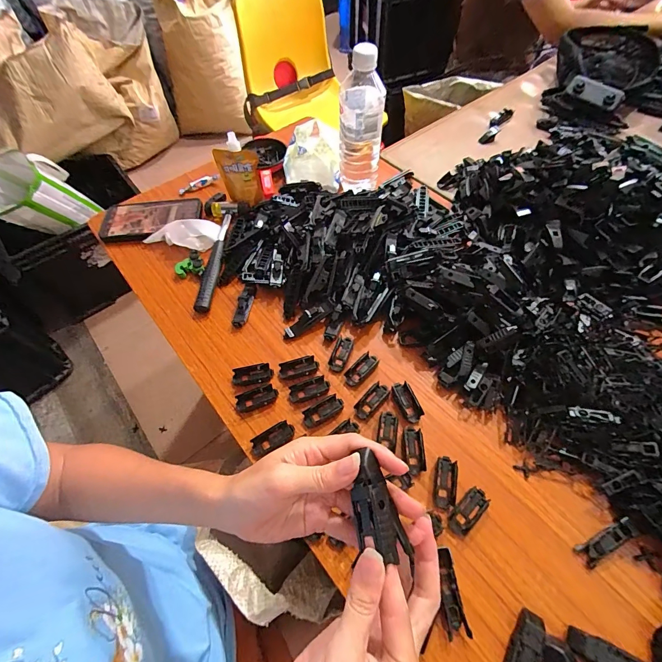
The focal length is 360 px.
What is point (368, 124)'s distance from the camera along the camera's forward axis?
52.1 cm

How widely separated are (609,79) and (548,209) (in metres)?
0.535

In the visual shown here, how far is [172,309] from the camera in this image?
1.699 ft

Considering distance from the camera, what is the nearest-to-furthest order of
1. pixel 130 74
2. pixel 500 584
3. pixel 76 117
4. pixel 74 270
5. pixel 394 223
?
1. pixel 500 584
2. pixel 394 223
3. pixel 76 117
4. pixel 74 270
5. pixel 130 74

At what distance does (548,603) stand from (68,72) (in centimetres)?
160.2

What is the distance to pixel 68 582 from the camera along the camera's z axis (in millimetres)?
251

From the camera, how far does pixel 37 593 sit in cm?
23.1

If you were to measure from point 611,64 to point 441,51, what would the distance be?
81.4cm

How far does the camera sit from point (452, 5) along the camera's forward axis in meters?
1.273

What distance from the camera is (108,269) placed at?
59.78 inches

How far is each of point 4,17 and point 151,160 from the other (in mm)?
669

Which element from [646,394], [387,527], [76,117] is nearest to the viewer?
[387,527]

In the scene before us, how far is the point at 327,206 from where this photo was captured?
0.562 metres

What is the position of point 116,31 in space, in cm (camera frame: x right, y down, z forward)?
(-105.0, -146.4, 174.4)

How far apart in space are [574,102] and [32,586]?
104.7cm

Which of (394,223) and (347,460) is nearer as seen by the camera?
(347,460)

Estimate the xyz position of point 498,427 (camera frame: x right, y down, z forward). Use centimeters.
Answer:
(19.2, 11.1, 40.9)

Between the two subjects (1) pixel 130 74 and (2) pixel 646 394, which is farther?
(1) pixel 130 74

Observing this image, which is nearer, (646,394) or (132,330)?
(646,394)

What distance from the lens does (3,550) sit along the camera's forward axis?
224 mm

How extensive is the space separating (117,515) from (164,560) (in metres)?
0.139

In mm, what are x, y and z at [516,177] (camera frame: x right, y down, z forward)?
(284, -235, 545)

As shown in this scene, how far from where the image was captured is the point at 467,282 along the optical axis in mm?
434
